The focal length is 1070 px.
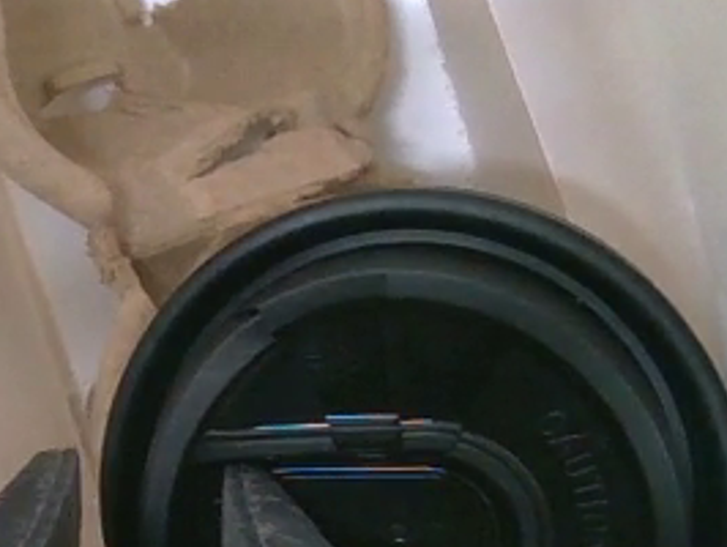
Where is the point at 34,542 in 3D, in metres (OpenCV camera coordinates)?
(-0.034, 0.028, 0.105)

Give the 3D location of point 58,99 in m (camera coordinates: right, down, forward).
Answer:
(-0.060, -0.034, 0.208)

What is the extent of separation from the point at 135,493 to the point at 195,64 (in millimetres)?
94

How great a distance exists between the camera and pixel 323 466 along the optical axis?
0.472 feet

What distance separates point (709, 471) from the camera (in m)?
0.149

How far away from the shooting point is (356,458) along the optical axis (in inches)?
5.66

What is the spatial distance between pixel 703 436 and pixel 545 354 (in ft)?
0.081

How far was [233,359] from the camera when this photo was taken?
0.454 feet

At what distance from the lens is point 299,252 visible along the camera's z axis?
0.145 meters

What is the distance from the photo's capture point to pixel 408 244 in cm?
14.5

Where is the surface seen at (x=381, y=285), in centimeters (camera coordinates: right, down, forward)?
(0.2, 0.2, 13.9)

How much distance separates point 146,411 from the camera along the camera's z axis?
0.466 ft

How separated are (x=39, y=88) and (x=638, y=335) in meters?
0.123

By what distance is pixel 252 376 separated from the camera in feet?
0.463

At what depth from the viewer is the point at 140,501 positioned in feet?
0.459
